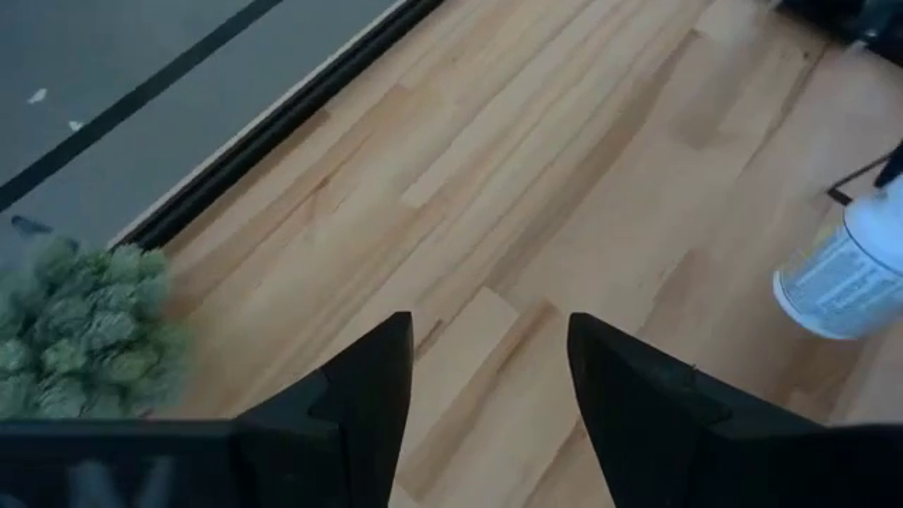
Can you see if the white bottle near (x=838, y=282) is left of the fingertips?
no
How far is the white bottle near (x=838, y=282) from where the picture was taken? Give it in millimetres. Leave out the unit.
224
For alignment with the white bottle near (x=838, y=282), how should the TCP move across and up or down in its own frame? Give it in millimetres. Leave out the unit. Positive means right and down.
180, 33
